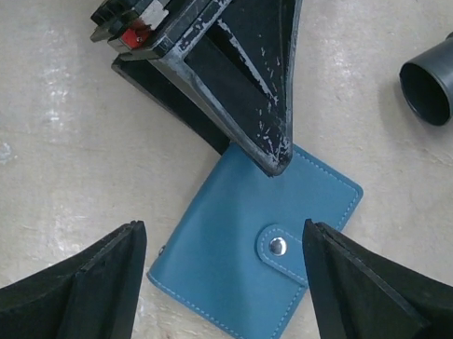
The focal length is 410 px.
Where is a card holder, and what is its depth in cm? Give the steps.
Pixel: (229, 264)
Opposite edges: (205, 318), (308, 154)
Size in the image = √((308 − 205)² + (318 − 154)²) = 194 px
True size ≈ 10.3 cm
Depth = focal length × true size ÷ size in the image = 410 × 10.3 ÷ 194 = 21.8 cm
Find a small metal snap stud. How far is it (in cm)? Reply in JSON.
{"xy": [279, 248], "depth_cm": 21.4}
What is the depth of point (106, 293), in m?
0.10
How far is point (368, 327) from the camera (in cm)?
8.0
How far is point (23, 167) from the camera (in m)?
0.24
